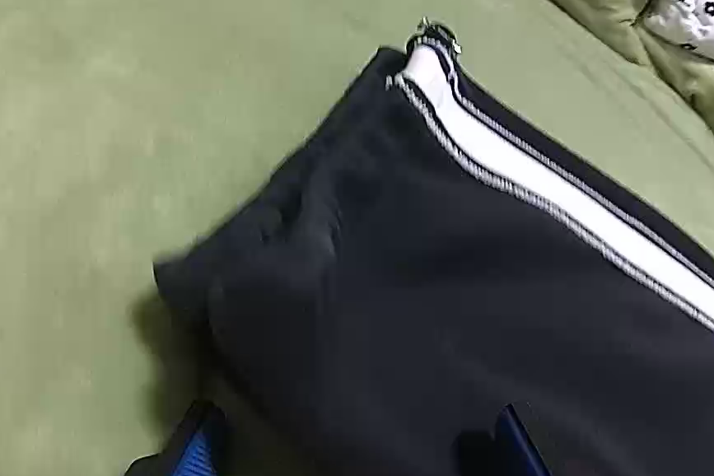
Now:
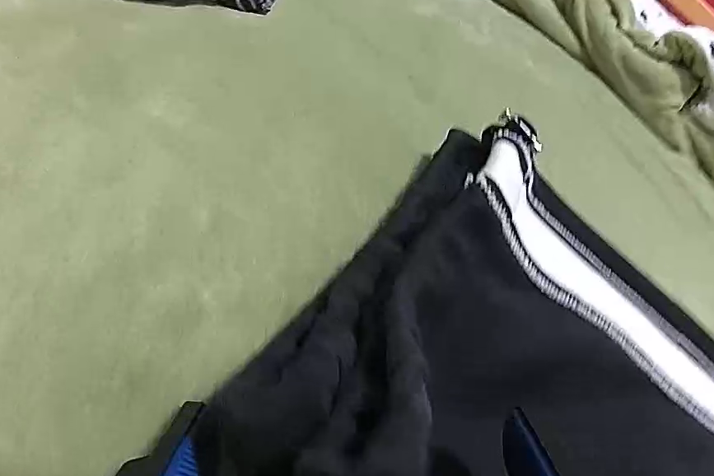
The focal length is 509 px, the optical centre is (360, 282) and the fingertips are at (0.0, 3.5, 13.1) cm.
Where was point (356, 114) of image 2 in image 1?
[289, 49]
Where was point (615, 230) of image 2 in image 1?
[560, 128]
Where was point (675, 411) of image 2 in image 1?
[635, 286]
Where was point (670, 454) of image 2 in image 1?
[629, 323]
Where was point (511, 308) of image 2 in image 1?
[440, 190]
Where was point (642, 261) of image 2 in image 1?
[593, 157]
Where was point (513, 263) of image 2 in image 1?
[441, 153]
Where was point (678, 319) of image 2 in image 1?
[635, 208]
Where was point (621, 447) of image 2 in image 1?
[576, 320]
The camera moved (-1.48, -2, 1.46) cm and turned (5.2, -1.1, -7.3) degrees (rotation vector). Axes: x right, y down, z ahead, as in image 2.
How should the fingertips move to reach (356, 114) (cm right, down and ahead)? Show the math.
Match in image 1: (289, 49)
Lens distortion: too large to triangulate
Depth ~ 23.0 cm
Right of the camera ~ -0.2 cm
Down from the camera ~ -7.9 cm
Offset = (right, down, depth) - fingertips = (-0.2, -7.9, 23.0) - (0.0, 3.5, 13.1) = (-0.2, -11.4, 9.9) cm
Is that point where the fingertips would close? no
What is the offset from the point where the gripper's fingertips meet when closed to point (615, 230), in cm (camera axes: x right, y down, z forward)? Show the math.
Match in image 1: (560, 128)
Lens distortion: too large to triangulate
Depth ~ 31.0 cm
Right of the camera ~ 17.1 cm
Down from the camera ~ -3.5 cm
Offset = (right, down, depth) - fingertips = (17.1, -3.5, 31.0) - (0.0, 3.5, 13.1) = (17.1, -7.0, 17.9) cm
Is that point where the fingertips would close? no
